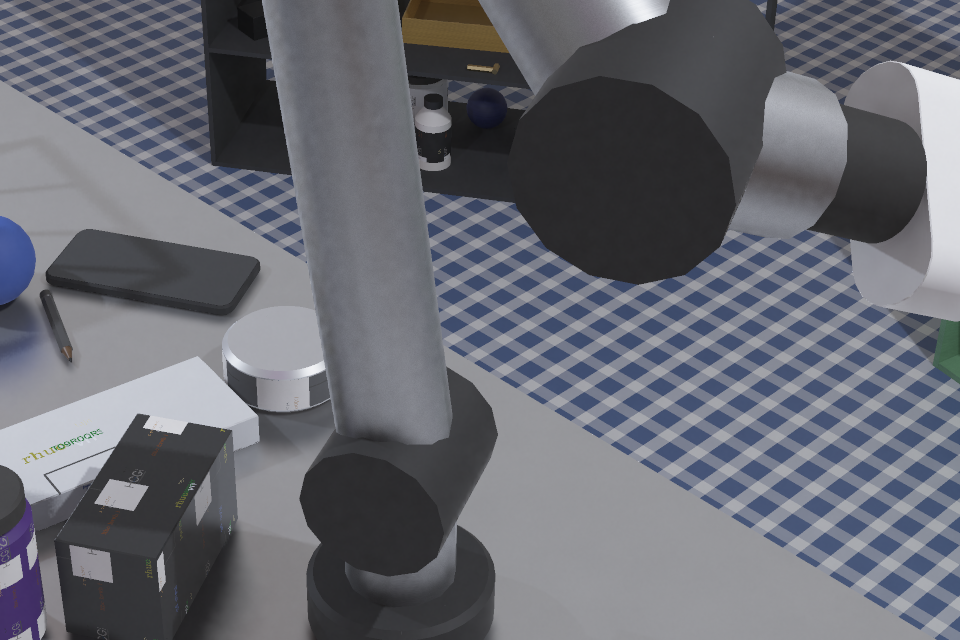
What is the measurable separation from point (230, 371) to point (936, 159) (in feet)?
2.130

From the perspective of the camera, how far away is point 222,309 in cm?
142.2

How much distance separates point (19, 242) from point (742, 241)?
173.7cm

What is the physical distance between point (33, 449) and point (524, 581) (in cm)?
32.8

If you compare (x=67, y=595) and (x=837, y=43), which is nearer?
(x=67, y=595)

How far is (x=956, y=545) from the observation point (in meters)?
2.419

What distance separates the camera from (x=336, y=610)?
3.696 ft

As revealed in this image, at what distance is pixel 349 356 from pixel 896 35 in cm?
270.6

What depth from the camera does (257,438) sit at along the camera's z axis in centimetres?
130.4

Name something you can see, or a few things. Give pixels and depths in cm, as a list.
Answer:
- box (147, 530): 112.3 cm
- can (276, 359): 132.4 cm

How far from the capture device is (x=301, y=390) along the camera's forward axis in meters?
1.321

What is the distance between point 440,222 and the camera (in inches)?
118.27

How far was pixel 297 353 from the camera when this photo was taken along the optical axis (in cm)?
133.0

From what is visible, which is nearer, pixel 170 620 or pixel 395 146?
pixel 395 146

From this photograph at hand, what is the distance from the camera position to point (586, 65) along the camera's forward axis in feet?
2.294

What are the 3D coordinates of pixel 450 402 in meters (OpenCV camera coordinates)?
(-0.016, 0.046, 1.089)

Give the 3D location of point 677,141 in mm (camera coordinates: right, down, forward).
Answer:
(69, -62, 688)

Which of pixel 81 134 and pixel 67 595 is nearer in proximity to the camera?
pixel 67 595
